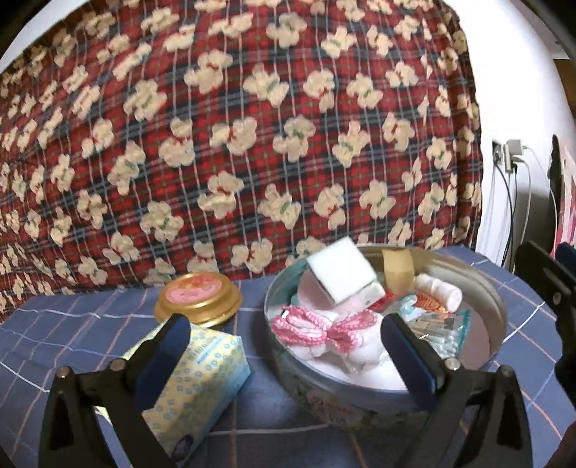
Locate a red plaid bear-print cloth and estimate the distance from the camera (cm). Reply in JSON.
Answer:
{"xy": [253, 143], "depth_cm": 34.1}

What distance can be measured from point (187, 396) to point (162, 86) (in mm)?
401

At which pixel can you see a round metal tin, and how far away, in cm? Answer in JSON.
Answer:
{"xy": [347, 403], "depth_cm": 11.5}

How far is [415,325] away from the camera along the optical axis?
17.9 centimetres

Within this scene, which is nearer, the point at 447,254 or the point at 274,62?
the point at 274,62

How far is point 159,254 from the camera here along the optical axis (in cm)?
35.9

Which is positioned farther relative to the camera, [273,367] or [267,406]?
[273,367]

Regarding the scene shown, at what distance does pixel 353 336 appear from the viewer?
0.165 m

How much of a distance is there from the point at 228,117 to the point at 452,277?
0.414m

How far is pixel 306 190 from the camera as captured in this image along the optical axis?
1.286ft

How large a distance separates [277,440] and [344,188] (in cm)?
38.4

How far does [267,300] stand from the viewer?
0.212 m

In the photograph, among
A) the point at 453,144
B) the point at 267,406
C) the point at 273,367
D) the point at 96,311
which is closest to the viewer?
the point at 267,406

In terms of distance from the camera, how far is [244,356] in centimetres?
18.1

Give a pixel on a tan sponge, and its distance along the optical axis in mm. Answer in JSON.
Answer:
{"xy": [396, 267], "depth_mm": 279}

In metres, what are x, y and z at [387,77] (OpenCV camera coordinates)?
(0.199, -0.318, 0.349)

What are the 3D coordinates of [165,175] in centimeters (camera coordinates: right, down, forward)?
(-19.4, -9.5, 32.0)

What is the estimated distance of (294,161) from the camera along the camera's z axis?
36.9 centimetres

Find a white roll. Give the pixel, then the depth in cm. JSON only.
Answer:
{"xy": [439, 287], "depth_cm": 24.1}

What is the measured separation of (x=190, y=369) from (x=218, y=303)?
11.5 centimetres

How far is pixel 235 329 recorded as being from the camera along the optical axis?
26.5 centimetres

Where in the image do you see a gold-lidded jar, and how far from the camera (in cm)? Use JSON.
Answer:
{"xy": [199, 299], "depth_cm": 24.9}

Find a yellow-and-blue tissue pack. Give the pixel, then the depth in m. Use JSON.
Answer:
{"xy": [201, 376], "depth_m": 0.133}
